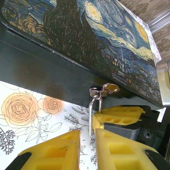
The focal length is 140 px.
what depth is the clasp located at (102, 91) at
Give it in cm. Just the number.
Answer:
15.8
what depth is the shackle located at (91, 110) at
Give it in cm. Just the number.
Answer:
17.6
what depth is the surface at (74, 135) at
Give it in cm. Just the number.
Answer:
8.1
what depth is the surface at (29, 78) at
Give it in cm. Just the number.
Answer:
14.8
